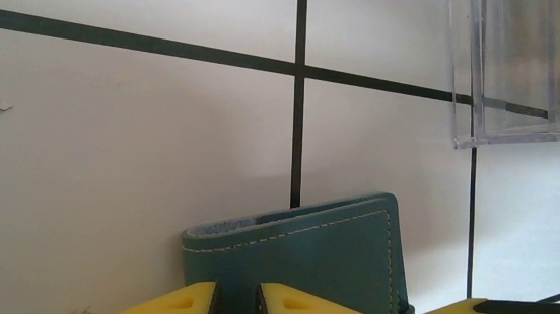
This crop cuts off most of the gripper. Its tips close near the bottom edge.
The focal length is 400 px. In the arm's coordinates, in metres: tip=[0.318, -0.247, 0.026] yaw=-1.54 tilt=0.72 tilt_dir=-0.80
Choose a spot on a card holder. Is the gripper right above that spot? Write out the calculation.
Card holder: at (318, 249)
Going straight down, the gripper lands at: (238, 300)
Gap right in the picture ≈ 0.026 m
Gap up in the picture ≈ 0.009 m
Picture right, in the arm's axes = (cos(yaw), sin(yaw)) = (cos(-1.54), sin(-1.54)) = (0.031, -1.000)
Picture up, in the arm's axes = (-sin(yaw), cos(yaw)) = (1.000, 0.031)
Move = gap right * picture right + gap up * picture up = 0.026 * (0.031, -1.000) + 0.009 * (1.000, 0.031) = (0.010, -0.026) m
Goal = tip + move = (0.318, -0.247) + (0.010, -0.026) = (0.328, -0.273) m
Length of the move = sqrt(0.010^2 + (-0.026)^2) = 0.028 m
Lined up (within 0.02 m)? 0.028 >= 0.02, so no
